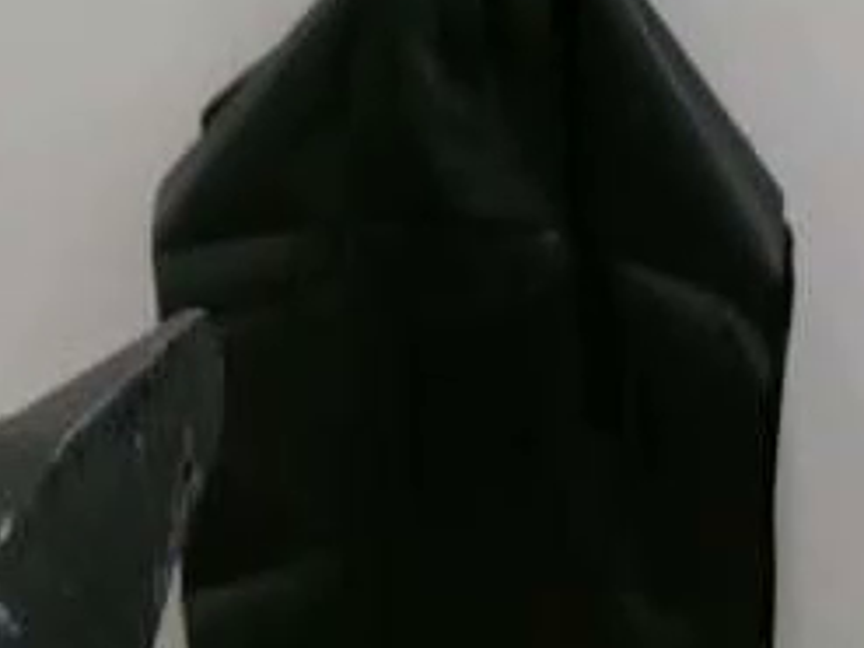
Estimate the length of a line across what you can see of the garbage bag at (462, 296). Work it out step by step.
True span ≈ 26.9 cm
Edges: (158, 278), (787, 317)
Span in pixels = sqrt((787 - 158)^2 + (317 - 278)^2) = 630 px
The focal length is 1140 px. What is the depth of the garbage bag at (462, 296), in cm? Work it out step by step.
Distance from the camera = focal length * true span / span in pixels = 1140 * 26.9 / 630 = 48.7 cm
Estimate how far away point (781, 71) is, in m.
0.523
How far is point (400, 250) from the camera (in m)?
0.528
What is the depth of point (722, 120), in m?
0.471
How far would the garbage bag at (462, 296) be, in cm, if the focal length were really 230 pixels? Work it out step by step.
Distance from the camera = focal length * true span / span in pixels = 230 * 26.9 / 630 = 9.8 cm
